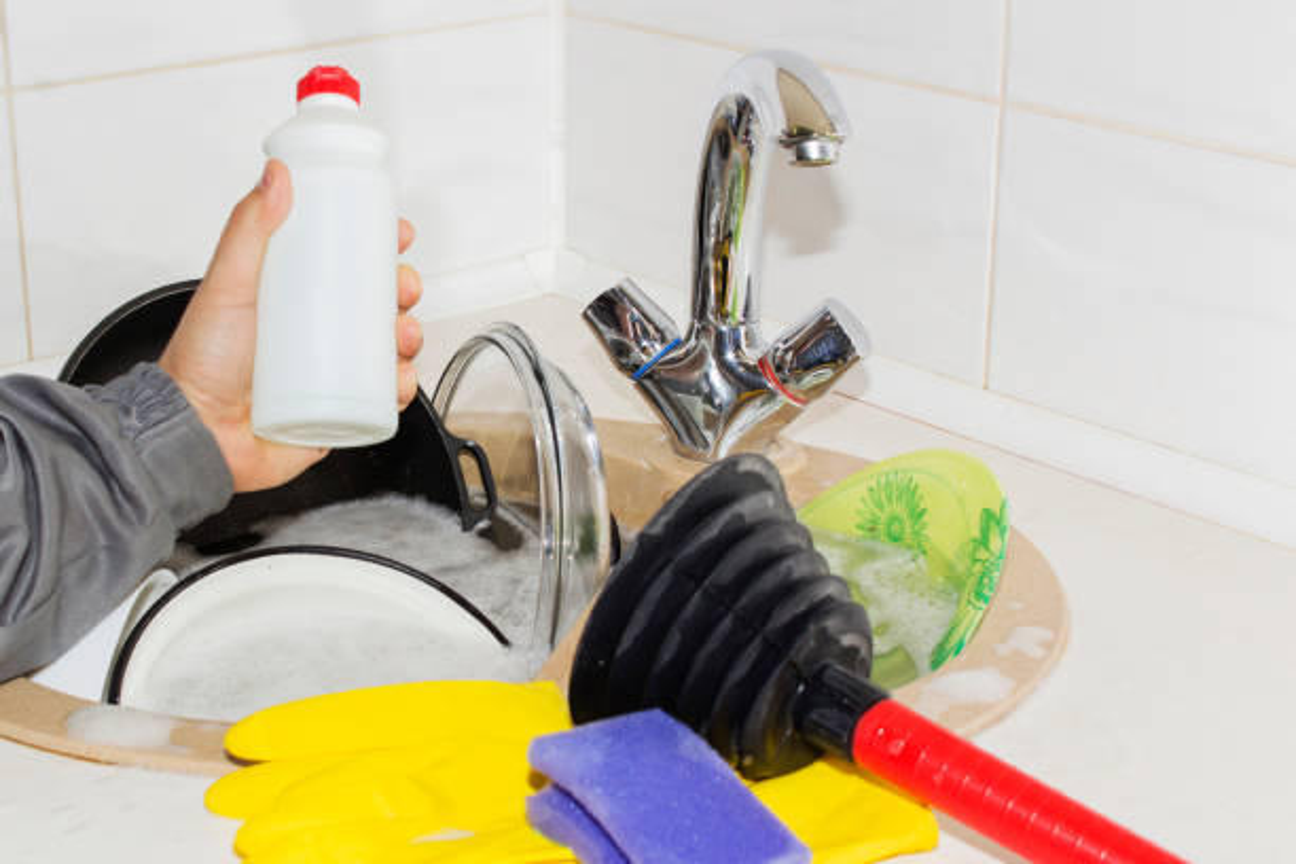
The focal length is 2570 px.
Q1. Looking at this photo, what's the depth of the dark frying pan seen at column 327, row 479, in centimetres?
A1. 164.7

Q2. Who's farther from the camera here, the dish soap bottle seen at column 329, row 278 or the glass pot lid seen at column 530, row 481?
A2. glass pot lid

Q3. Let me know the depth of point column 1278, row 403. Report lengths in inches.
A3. 60.0

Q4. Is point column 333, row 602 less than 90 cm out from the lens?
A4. Nope

